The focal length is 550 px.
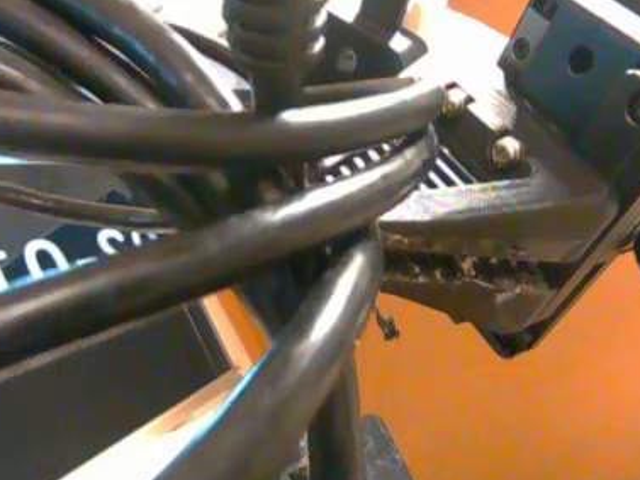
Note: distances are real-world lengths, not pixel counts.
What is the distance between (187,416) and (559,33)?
83.8 centimetres

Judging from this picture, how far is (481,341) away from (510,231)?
0.760 meters

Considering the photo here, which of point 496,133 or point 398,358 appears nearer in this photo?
point 496,133

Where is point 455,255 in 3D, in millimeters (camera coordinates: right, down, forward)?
(32, 4, 129)

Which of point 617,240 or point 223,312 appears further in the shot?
point 223,312

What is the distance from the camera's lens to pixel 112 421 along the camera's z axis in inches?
30.72

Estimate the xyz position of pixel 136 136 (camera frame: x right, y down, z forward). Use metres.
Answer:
(-0.021, -0.012, 0.064)

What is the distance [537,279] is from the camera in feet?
0.468

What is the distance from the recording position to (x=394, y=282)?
131 millimetres

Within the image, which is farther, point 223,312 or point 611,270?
point 223,312

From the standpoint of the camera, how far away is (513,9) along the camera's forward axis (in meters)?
0.694

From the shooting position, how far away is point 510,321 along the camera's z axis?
152mm

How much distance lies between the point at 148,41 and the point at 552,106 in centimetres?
11.1

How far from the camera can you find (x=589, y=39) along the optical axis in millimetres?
136

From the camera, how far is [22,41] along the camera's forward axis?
0.237 ft

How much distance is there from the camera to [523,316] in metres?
0.151

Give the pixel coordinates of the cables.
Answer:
(150,129)
